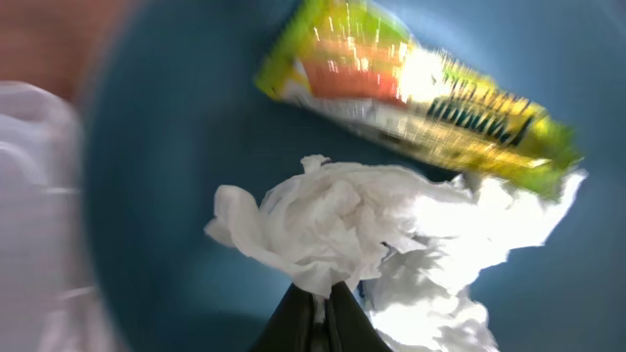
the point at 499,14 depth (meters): 0.133
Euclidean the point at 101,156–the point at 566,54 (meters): 0.178
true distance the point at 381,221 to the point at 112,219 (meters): 0.093
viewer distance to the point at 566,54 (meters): 0.125
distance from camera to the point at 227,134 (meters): 0.141
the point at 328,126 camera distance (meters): 0.149
